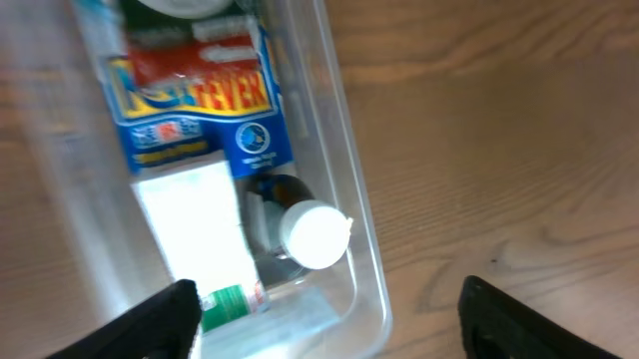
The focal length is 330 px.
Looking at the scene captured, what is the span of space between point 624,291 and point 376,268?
14.90 inches

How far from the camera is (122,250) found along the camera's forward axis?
0.227 metres

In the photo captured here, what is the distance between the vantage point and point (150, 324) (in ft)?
0.230

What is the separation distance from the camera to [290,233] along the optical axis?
14.7cm

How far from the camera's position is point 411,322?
1.026 ft

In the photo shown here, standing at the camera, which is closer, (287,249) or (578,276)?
(287,249)

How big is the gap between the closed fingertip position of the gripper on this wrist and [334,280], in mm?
163

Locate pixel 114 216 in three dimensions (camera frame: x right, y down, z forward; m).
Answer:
(-0.144, 0.026, 0.224)

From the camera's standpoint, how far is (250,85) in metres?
0.214

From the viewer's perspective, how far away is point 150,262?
0.766ft

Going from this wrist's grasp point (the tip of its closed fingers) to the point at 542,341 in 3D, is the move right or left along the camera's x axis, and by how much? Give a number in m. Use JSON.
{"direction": "right", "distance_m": 0.042}

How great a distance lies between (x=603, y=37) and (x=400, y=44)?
0.272m

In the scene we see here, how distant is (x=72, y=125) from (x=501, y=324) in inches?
10.17

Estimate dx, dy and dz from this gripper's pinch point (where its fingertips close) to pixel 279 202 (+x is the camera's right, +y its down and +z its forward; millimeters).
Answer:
(-24, -20, 93)

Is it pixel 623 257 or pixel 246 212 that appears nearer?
pixel 246 212

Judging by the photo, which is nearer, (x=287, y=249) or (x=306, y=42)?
(x=287, y=249)

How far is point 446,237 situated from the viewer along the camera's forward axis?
0.319m

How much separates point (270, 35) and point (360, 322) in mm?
215

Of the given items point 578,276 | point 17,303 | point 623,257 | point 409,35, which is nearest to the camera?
point 17,303

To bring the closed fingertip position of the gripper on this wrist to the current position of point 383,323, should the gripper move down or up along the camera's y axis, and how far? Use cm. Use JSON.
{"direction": "down", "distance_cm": 5.0}

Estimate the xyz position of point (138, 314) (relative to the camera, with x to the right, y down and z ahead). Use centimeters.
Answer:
(-4.0, 2.9, 7.0)

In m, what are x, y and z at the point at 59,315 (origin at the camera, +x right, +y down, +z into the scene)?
(-0.177, 0.092, 0.217)

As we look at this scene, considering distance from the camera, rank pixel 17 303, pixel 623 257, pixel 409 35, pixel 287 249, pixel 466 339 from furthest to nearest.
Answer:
1. pixel 623 257
2. pixel 409 35
3. pixel 17 303
4. pixel 287 249
5. pixel 466 339

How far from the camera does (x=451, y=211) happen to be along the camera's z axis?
0.318 m

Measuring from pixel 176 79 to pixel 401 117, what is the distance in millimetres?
192

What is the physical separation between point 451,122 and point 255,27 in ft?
0.685

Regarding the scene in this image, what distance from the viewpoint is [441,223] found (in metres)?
0.316
